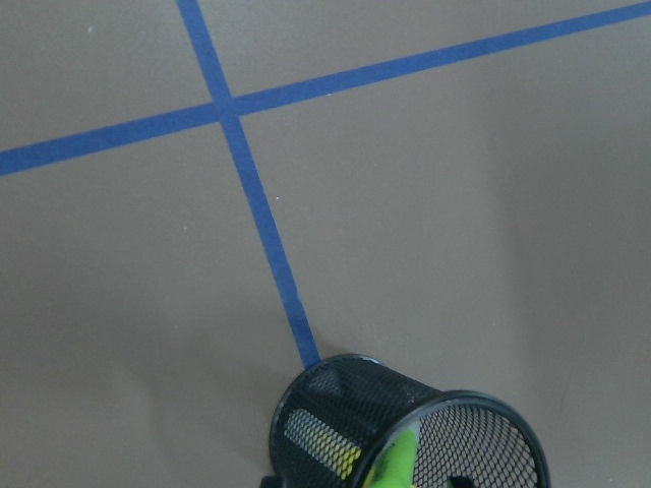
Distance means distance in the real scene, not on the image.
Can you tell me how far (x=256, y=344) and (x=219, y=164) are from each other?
0.302 feet

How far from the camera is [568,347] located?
12.34 inches

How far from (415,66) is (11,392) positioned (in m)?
0.262

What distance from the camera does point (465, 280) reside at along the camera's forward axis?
28.5 cm

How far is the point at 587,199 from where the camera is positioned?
0.324 m

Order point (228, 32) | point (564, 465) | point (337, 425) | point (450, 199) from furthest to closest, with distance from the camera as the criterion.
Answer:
point (564, 465)
point (450, 199)
point (228, 32)
point (337, 425)

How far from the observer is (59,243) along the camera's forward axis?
20.7 cm

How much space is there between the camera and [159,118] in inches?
8.80

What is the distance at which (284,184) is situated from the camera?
0.804 feet

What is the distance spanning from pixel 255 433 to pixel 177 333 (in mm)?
64

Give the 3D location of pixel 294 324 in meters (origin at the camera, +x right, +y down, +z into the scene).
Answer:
(-0.016, 0.043, 0.245)

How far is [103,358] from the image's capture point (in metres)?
0.211

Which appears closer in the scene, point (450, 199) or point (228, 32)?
point (228, 32)

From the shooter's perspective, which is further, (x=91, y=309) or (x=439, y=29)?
(x=439, y=29)

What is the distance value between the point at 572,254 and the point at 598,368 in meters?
0.082

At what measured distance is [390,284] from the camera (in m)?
0.266

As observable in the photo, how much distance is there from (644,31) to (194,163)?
1.145 feet

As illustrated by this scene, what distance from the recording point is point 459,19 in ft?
0.948

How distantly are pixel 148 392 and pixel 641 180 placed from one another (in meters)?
0.358

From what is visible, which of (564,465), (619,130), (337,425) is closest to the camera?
(337,425)

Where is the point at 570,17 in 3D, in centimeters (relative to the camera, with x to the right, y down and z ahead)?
(16.9, -15.5, 32.3)

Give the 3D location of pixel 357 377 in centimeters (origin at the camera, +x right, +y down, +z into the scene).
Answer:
(1.5, 6.2, 21.6)
